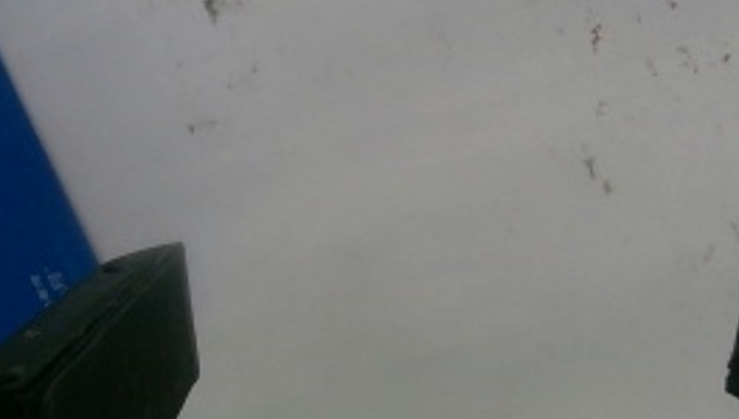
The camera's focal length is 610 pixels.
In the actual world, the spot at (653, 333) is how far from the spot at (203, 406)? 18.0 centimetres.
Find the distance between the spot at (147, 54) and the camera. 22.5 centimetres.
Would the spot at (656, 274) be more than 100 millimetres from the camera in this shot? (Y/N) Y.
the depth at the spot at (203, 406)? 24.8 centimetres.
